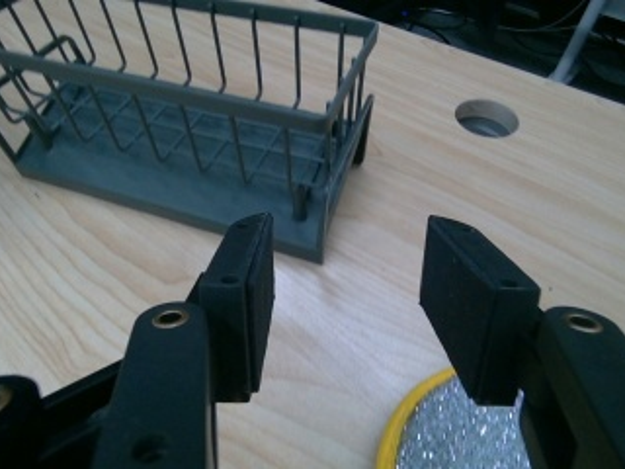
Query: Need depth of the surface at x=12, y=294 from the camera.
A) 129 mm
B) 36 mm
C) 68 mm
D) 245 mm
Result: D) 245 mm
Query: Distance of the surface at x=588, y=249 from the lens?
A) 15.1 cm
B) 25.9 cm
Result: B) 25.9 cm
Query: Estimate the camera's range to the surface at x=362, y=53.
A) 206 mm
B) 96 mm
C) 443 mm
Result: A) 206 mm
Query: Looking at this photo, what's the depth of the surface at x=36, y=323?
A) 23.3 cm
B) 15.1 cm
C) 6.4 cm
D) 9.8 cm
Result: A) 23.3 cm
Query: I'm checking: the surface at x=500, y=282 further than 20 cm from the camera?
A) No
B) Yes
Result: A) No
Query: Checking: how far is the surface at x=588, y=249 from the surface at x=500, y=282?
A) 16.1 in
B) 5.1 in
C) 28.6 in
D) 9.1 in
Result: D) 9.1 in
